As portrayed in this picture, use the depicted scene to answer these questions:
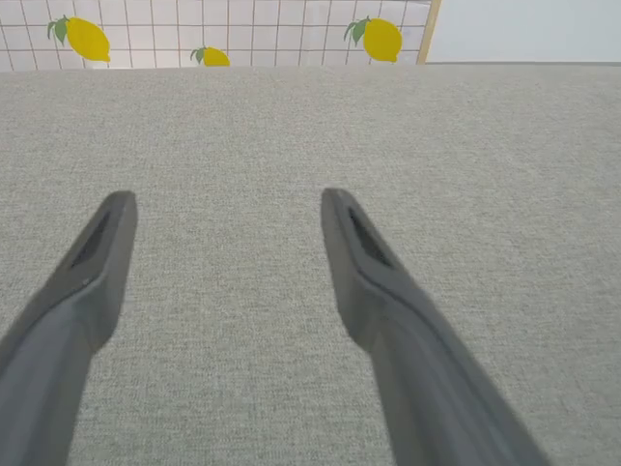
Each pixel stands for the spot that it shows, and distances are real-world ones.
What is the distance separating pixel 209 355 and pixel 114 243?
11.7 cm

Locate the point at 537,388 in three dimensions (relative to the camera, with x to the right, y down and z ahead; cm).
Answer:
(8.5, 5.8, 20.8)

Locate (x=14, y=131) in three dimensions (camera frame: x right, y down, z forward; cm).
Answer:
(-20.6, -6.9, 29.4)

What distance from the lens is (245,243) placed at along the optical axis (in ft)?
0.793

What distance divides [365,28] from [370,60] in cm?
6.2

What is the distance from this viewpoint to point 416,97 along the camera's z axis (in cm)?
38.0

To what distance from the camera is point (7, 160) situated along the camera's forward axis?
10.60 inches

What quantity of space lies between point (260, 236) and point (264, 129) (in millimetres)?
105

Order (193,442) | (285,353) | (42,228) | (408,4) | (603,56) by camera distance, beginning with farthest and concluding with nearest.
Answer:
(603,56) > (408,4) > (42,228) > (285,353) > (193,442)

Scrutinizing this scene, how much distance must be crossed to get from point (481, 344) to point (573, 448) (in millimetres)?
44

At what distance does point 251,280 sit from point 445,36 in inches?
38.87

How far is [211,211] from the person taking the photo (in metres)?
0.255

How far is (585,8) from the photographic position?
107.3cm

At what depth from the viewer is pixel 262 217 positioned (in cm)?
25.7

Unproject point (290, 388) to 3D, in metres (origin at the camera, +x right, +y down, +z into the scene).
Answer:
(-0.009, 0.059, 0.191)

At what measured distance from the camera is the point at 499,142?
0.343m

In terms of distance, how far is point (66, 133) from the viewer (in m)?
0.297

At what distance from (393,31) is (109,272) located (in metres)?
0.860

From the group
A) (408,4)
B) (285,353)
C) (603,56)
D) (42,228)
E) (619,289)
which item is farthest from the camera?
(603,56)

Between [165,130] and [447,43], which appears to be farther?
[447,43]

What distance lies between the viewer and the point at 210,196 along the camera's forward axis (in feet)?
0.867

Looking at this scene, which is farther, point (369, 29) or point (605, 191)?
point (369, 29)

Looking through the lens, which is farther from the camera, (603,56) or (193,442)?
(603,56)
